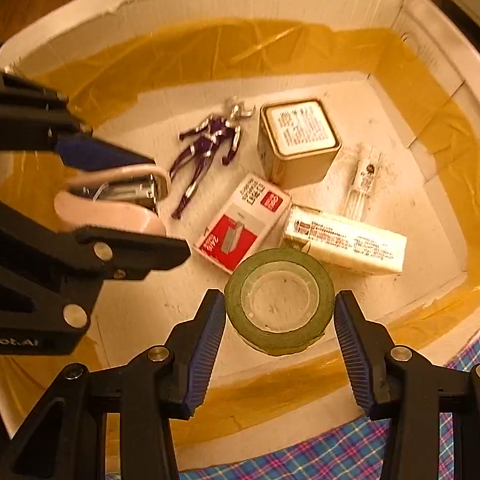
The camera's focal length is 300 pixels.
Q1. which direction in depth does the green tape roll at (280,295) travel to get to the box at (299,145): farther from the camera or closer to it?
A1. farther

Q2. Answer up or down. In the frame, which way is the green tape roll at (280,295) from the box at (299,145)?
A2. down

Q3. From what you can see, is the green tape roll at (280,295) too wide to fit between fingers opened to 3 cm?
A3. yes

